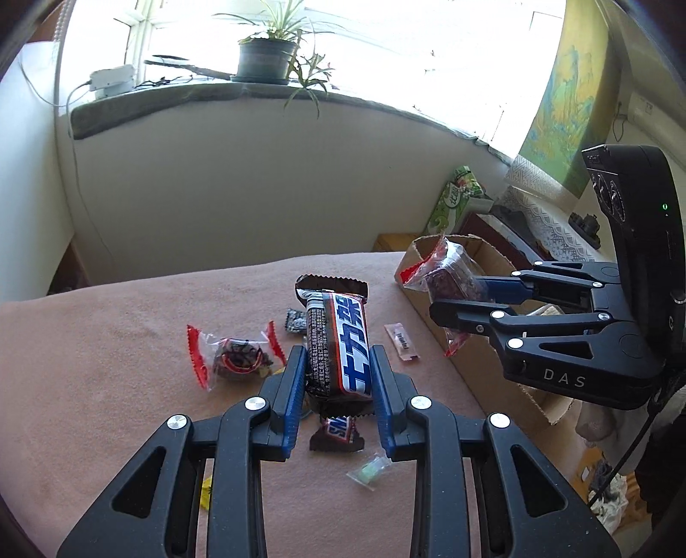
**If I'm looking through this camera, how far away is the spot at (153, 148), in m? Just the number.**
0.416

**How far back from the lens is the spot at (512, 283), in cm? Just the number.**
14.6

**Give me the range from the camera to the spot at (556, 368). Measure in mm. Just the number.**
72

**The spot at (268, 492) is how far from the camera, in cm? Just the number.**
14.2

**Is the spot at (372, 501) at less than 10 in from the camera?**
Yes

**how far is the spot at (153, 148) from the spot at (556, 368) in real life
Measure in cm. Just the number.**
68.4

